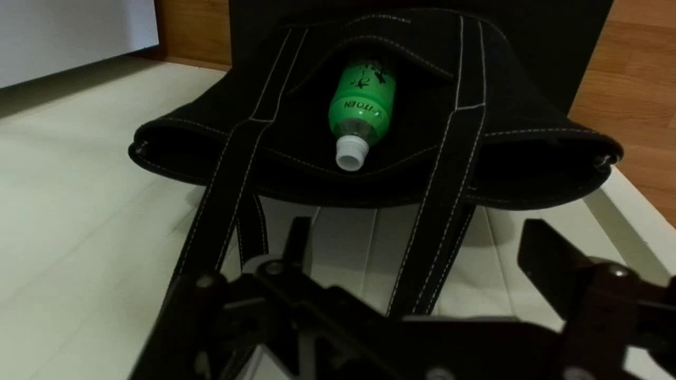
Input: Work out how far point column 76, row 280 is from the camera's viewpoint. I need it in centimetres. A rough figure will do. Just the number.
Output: 40
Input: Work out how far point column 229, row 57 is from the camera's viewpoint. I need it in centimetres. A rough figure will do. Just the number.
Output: 112
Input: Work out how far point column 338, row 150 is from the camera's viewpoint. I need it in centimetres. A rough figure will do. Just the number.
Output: 36
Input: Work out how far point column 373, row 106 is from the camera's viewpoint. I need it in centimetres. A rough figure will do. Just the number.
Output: 38
